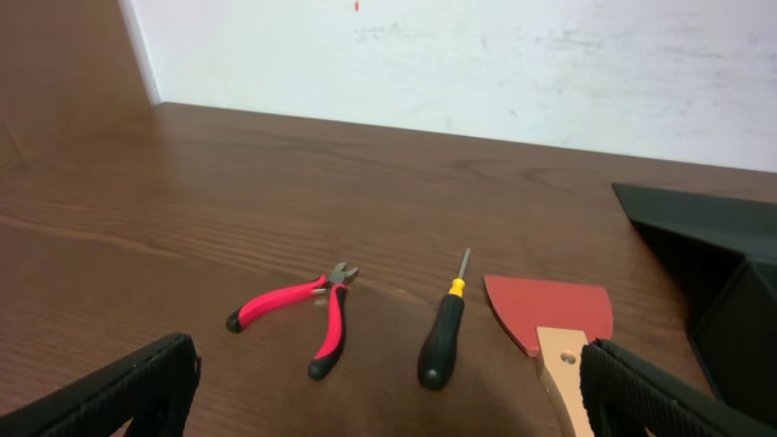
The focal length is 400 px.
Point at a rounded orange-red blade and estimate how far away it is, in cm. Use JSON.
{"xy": [532, 302], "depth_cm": 30.6}
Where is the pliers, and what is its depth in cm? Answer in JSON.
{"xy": [284, 296], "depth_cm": 30.9}
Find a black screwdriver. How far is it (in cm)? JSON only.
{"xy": [438, 351], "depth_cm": 26.4}
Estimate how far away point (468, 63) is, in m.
0.534
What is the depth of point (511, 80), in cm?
53.4
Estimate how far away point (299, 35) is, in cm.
56.5
